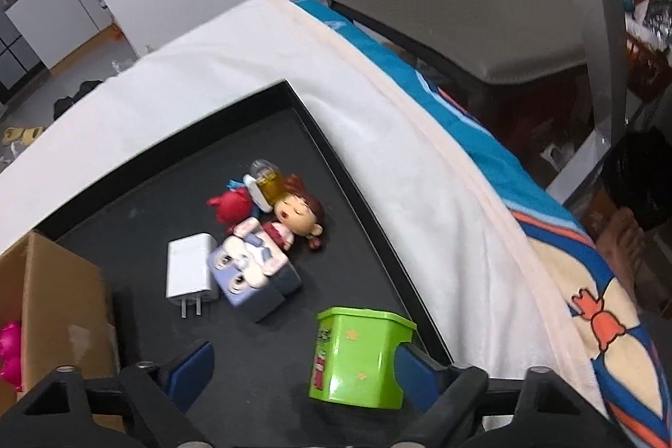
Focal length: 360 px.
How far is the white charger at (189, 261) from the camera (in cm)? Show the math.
Physical span ≈ 5.0 cm
Endpoints: (188, 235), (193, 304)
Span in pixels = √((193 − 188)² + (304 − 235)²) = 69 px
Distance from the camera = focal length × physical span / span in pixels = 360 × 5.0 / 69 = 26.1 cm
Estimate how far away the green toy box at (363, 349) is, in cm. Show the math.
Physical span ≈ 4.8 cm
Endpoints: (357, 406), (368, 308)
Span in pixels = √((368 − 357)² + (406 − 308)²) = 99 px
Distance from the camera = focal length × physical span / span in pixels = 360 × 4.8 / 99 = 17.5 cm
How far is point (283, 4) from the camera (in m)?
0.446
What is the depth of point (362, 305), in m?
0.227
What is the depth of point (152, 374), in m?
0.089
